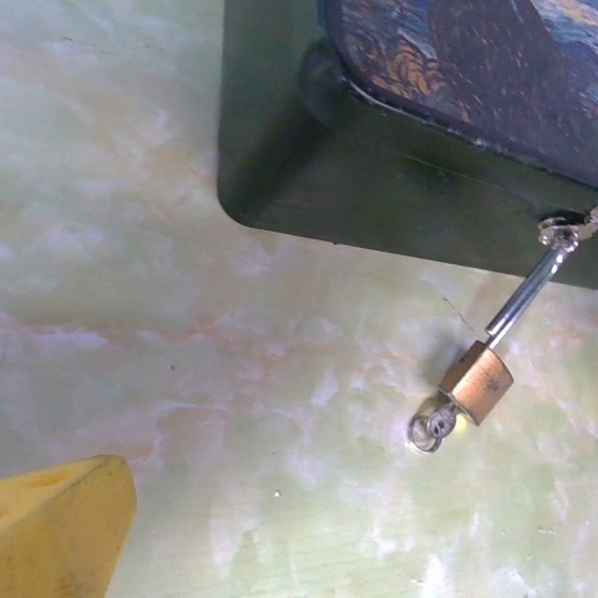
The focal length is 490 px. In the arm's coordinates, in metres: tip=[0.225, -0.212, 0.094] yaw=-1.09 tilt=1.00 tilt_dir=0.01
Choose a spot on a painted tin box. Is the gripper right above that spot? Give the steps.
Painted tin box: pixel (495, 75)
Spot straight below the gripper: (234, 456)
Error right in the picture ≈ 0.034 m
Error up in the picture ≈ 0.105 m
Picture right, in the arm's axes = (cos(yaw), sin(yaw)) = (cos(-1.09), sin(-1.09)) = (0.462, -0.887)
Picture up, in the arm's axes = (-sin(yaw), cos(yaw)) = (0.887, 0.462)
Move = error right × picture right + error up × picture up = 0.034 × (0.462, -0.887) + 0.105 × (0.887, 0.462) = (0.109, 0.018) m
New position = tip + move = (0.225, -0.212) + (0.109, 0.018) = (0.334, -0.194) m
Distance to move = √(0.109² + 0.018²) = 0.110 m
Lined up (within 0.02 m)? 0.110 ≥ 0.02, so no
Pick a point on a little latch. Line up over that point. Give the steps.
Little latch: pixel (588, 224)
Spot straight below the gripper: (234, 456)
Error right in the picture ≈ 0.097 m
Error up in the picture ≈ 0.082 m
Picture right, in the arm's axes = (cos(yaw), sin(yaw)) = (cos(-1.09), sin(-1.09)) = (0.462, -0.887)
Picture up, in the arm's axes = (-sin(yaw), cos(yaw)) = (0.887, 0.462)
Move = error right × picture right + error up × picture up = 0.097 × (0.462, -0.887) + 0.082 × (0.887, 0.462) = (0.118, -0.048) m
New position = tip + move = (0.225, -0.212) + (0.118, -0.048) = (0.343, -0.260) m
Distance to move = √(0.118² + (-0.048)²) = 0.127 m
Lined up before moving (within 0.02 m)? 0.127 ≥ 0.02, so no
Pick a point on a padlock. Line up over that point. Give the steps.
Padlock: pixel (482, 380)
Spot straight below the gripper: (234, 456)
Error right in the picture ≈ 0.094 m
Error up in the picture ≈ 0.032 m
Picture right, in the arm's axes = (cos(yaw), sin(yaw)) = (cos(-1.09), sin(-1.09)) = (0.462, -0.887)
Picture up, in the arm's axes = (-sin(yaw), cos(yaw)) = (0.887, 0.462)
Move = error right × picture right + error up × picture up = 0.094 × (0.462, -0.887) + 0.032 × (0.887, 0.462) = (0.072, -0.069) m
New position = tip + move = (0.225, -0.212) + (0.072, -0.069) = (0.297, -0.281) m
Distance to move = √(0.072² + (-0.069)²) = 0.100 m
Lined up before moving (within 0.02 m)? 0.100 ≥ 0.02, so no
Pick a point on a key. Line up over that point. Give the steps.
Key: pixel (432, 430)
Spot straight below the gripper: (234, 456)
Error right in the picture ≈ 0.083 m
Error up in the picture ≈ 0.013 m
Picture right, in the arm's axes = (cos(yaw), sin(yaw)) = (cos(-1.09), sin(-1.09)) = (0.462, -0.887)
Picture up, in the arm's axes = (-sin(yaw), cos(yaw)) = (0.887, 0.462)
Move = error right × picture right + error up × picture up = 0.083 × (0.462, -0.887) + 0.013 × (0.887, 0.462) = (0.050, -0.068) m
New position = tip + move = (0.225, -0.212) + (0.050, -0.068) = (0.275, -0.280) m
Distance to move = √(0.050² + (-0.068)²) = 0.084 m
Lined up before moving (within 0.02 m)? 0.084 ≥ 0.02, so no
